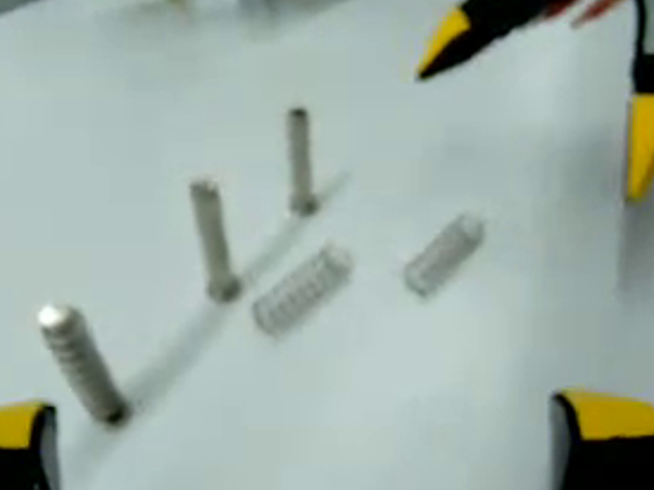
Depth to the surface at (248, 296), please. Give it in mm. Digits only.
230
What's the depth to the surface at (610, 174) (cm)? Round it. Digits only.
29
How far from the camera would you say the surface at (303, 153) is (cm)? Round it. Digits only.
26
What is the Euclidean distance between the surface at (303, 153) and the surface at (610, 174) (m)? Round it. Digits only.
0.20
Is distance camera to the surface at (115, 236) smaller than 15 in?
Yes.
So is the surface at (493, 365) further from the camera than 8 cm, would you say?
Yes.
